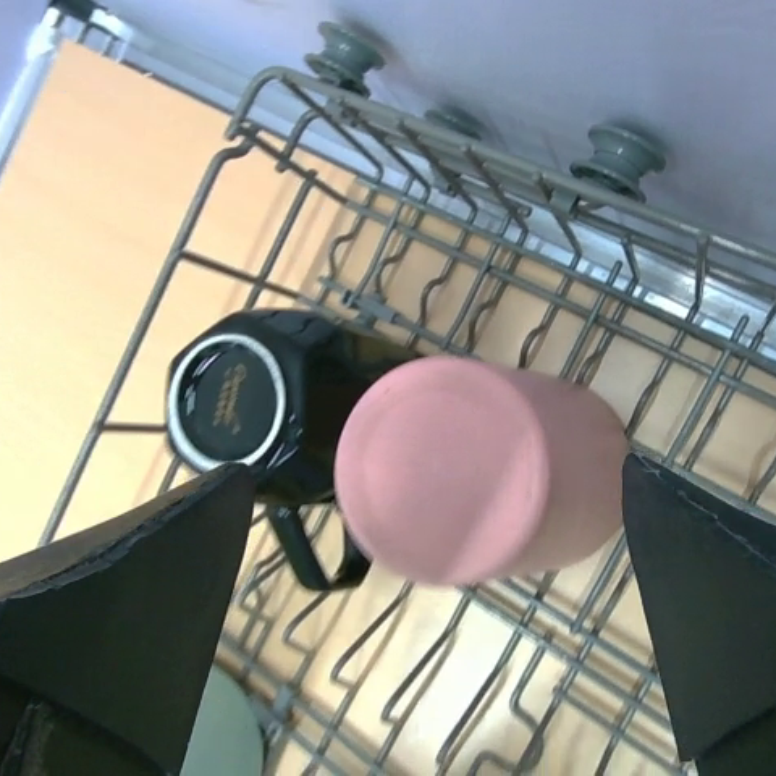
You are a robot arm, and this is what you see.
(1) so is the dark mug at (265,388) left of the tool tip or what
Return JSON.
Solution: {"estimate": true}
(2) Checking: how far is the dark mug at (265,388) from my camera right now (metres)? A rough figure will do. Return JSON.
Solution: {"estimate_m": 0.21}
